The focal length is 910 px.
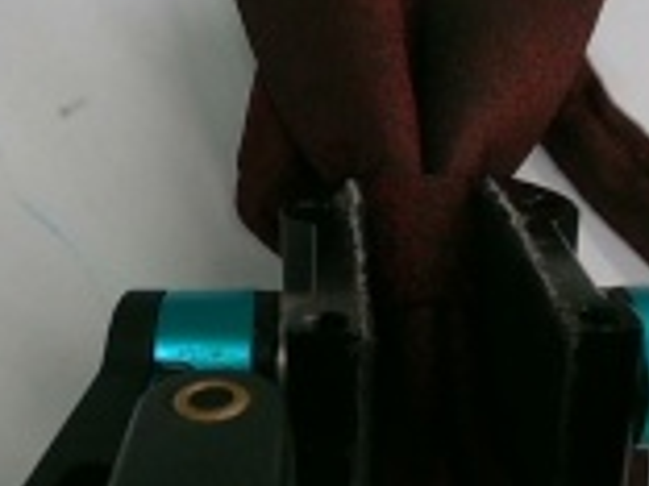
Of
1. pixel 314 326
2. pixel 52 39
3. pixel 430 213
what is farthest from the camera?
pixel 52 39

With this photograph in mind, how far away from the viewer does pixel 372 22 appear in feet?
0.344

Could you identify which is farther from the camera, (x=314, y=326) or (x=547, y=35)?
(x=547, y=35)

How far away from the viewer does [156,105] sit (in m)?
0.129

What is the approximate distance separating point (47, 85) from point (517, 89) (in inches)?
2.54

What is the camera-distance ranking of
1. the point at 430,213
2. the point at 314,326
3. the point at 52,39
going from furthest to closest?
the point at 52,39
the point at 430,213
the point at 314,326

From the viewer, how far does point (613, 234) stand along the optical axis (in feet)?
0.442

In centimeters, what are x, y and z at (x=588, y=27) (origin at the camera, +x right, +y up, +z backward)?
(3.5, 2.9, -11.9)

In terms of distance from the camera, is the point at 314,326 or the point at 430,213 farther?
the point at 430,213

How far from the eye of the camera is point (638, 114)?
150mm

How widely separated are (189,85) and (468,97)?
1.78 inches

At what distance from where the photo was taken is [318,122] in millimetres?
103

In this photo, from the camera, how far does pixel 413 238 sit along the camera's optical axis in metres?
0.097

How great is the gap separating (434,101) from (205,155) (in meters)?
0.036

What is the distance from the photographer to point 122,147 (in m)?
0.125

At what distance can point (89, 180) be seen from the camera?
12.2 centimetres

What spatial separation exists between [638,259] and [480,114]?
0.042m

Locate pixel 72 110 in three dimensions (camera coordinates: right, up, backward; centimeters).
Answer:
(-3.5, 1.9, -12.6)

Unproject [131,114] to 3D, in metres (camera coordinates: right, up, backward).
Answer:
(-0.027, 0.018, -0.127)

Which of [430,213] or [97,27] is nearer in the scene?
[430,213]

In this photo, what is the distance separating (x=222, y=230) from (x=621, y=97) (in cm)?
7.3

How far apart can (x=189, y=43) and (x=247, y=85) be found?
11 millimetres

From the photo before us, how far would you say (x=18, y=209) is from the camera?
11.8cm
